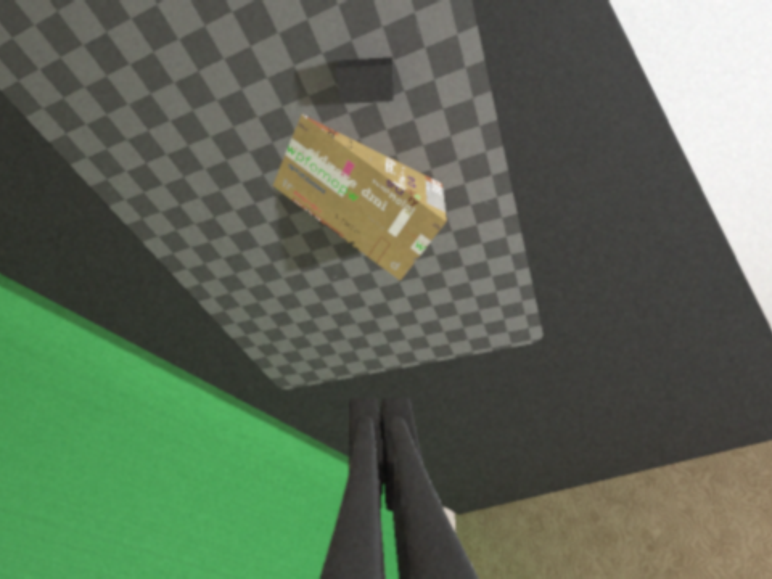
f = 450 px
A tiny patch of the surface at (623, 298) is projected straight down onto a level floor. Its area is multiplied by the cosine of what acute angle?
Around 0°.
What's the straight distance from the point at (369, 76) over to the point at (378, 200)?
Around 10.5 cm.
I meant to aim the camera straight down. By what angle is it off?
Around 44°.
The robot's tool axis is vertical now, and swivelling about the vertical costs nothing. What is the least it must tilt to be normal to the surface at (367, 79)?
Around 0°.
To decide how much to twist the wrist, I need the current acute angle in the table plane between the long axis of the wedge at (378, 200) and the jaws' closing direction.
Around 24°.
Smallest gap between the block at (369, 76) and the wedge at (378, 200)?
Around 3.2 cm.
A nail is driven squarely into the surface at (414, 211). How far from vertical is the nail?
Around 23°.
